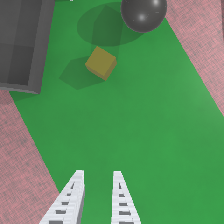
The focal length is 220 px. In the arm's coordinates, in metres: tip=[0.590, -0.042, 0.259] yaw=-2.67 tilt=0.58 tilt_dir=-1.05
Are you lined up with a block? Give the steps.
Block: at (101, 63)
Spot straight below the gripper: (116, 149)
Offset right in the picture ≈ -0.024 m
Offset up in the picture ≈ 0.123 m
Picture right, in the arm's axes = (cos(yaw), sin(yaw)) = (cos(-2.67), sin(-2.67)) = (-0.891, -0.454)
Picture up, in the arm's axes = (-sin(yaw), cos(yaw)) = (0.454, -0.891)
Move = offset right * picture right + offset up * picture up = -0.024 * (-0.891, -0.454) + 0.123 * (0.454, -0.891) = (0.077, -0.099) m
Goal = tip + move = (0.590, -0.042) + (0.077, -0.099) = (0.667, -0.141) m
Distance to move = sqrt(0.077^2 + (-0.099)^2) = 0.125 m
Lined up (within 0.02 m)? 0.125 >= 0.02, so no
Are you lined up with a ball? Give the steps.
Ball: at (143, 14)
Spot straight below the gripper: (116, 149)
Offset right in the picture ≈ 0.033 m
Offset up in the picture ≈ 0.183 m
Picture right, in the arm's axes = (cos(yaw), sin(yaw)) = (cos(-2.67), sin(-2.67)) = (-0.891, -0.454)
Picture up, in the arm's axes = (-sin(yaw), cos(yaw)) = (0.454, -0.891)
Move = offset right * picture right + offset up * picture up = 0.033 * (-0.891, -0.454) + 0.183 * (0.454, -0.891) = (0.054, -0.178) m
Goal = tip + move = (0.590, -0.042) + (0.054, -0.178) = (0.644, -0.220) m
Distance to move = sqrt(0.054^2 + (-0.178)^2) = 0.186 m
Lined up (within 0.02 m)? 0.186 >= 0.02, so no
